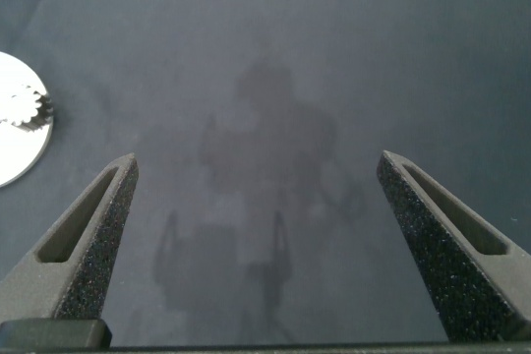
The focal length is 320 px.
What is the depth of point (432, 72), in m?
0.350
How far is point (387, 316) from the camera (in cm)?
31.0
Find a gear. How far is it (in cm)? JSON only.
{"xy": [23, 111], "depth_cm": 28.5}
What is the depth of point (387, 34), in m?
0.352
